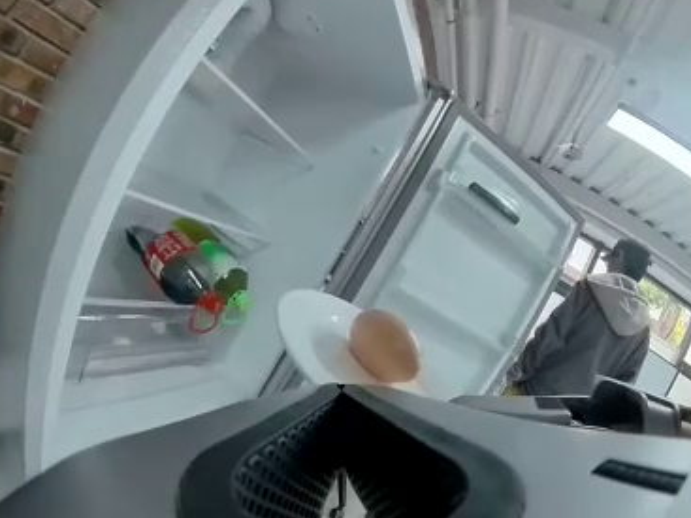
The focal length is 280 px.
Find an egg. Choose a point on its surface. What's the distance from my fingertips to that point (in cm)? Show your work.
Where the fingertips would meet: at (362, 378), depth ≈ 11.0 cm
Egg: at (386, 349), depth ≈ 17.4 cm
Ahead = object depth - fingertip depth = 17.4 - 11.0 = 6.4 cm
Right of the fingertips ≈ 2.0 cm
Down from the fingertips ≈ 1.2 cm
Straight-line distance = √(ahead² + right² + down²) = √(6.4² + 2.0² + 1.2²) = 6.8 cm
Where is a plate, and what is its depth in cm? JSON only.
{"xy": [315, 323], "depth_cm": 18.6}
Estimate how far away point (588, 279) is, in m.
0.838
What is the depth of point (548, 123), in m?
2.019
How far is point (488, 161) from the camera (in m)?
0.547
